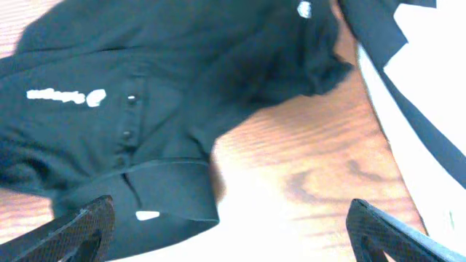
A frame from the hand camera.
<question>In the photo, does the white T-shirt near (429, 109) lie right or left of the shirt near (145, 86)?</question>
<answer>Right</answer>
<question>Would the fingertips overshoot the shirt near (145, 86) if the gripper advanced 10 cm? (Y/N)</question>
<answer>N</answer>
